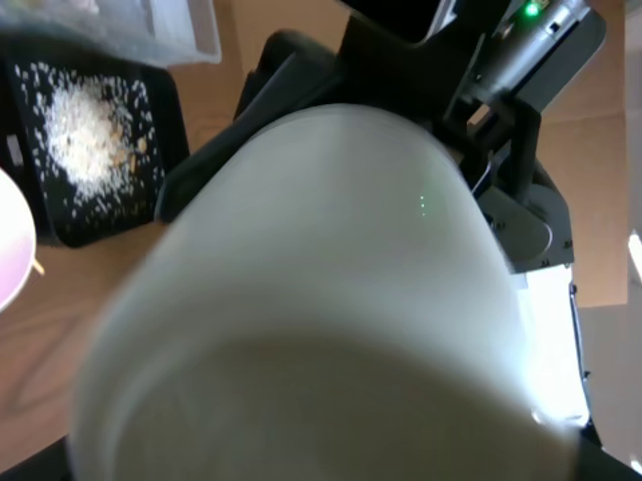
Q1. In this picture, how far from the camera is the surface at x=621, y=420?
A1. 103.4 inches.

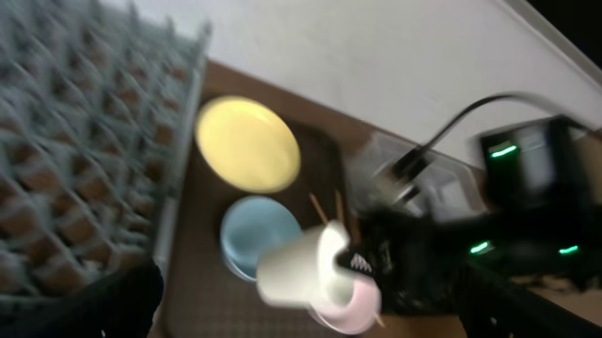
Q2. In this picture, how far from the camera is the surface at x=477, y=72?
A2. 26.0 inches.

